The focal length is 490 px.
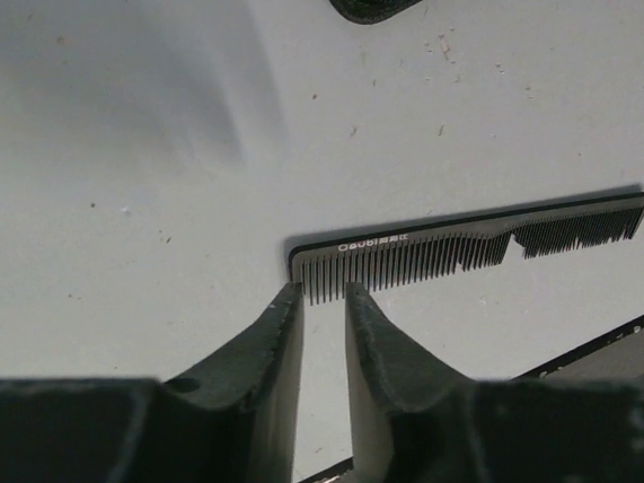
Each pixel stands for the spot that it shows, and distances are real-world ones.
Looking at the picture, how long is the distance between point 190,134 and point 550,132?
147mm

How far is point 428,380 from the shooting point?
0.075 metres

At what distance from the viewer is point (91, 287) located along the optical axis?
6.69 inches

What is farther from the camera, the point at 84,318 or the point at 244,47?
the point at 84,318

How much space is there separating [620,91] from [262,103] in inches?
6.14

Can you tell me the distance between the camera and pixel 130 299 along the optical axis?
17.7 centimetres

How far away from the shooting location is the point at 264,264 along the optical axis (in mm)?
188

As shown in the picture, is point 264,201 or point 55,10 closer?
point 55,10

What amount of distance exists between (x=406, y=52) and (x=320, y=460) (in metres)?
0.200

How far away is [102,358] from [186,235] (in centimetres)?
5.9

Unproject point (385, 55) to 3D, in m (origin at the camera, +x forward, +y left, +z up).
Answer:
(0.165, -0.022, 0.064)

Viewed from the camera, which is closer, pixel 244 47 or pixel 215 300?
pixel 244 47

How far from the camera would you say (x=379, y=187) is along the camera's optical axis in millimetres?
189

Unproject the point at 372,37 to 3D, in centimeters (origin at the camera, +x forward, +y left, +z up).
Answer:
(16.1, -1.7, 6.8)

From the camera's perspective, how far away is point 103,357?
18.4cm

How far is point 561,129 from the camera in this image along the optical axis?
204 mm

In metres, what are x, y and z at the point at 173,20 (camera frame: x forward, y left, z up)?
(0.141, 0.044, 0.065)

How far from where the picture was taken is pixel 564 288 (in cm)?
25.1

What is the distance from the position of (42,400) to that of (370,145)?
0.157m

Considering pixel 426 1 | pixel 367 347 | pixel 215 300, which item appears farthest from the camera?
pixel 215 300

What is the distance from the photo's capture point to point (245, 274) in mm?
187

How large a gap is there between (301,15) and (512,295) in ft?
0.548

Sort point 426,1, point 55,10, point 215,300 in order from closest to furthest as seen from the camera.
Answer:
1. point 55,10
2. point 426,1
3. point 215,300
